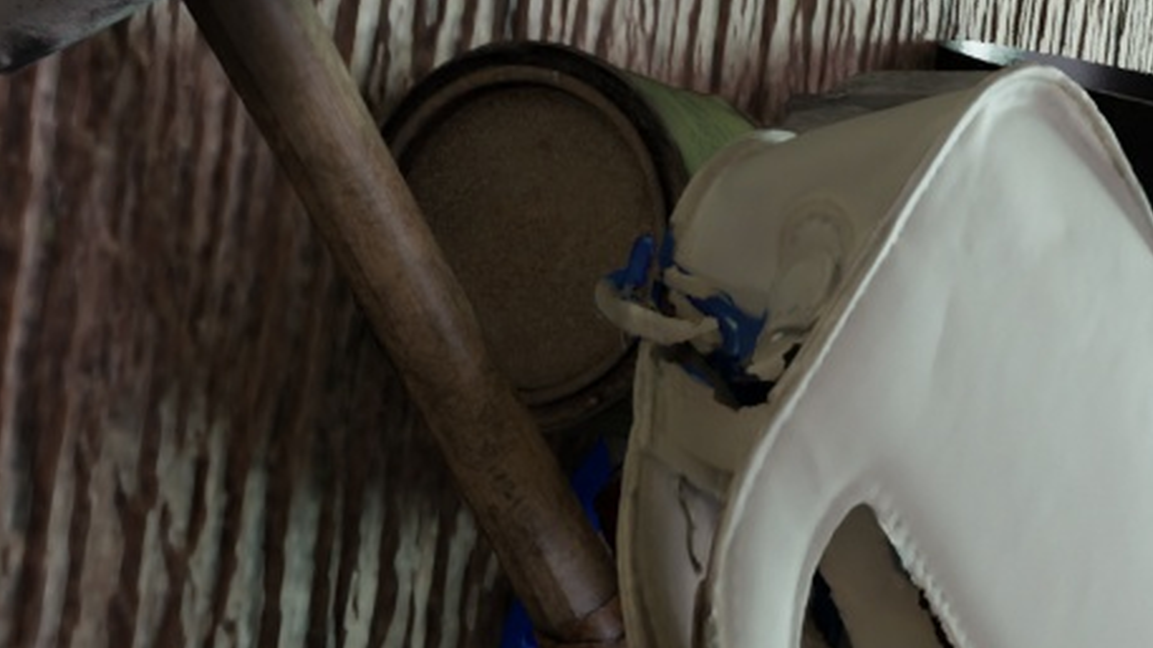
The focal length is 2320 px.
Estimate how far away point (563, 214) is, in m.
0.517
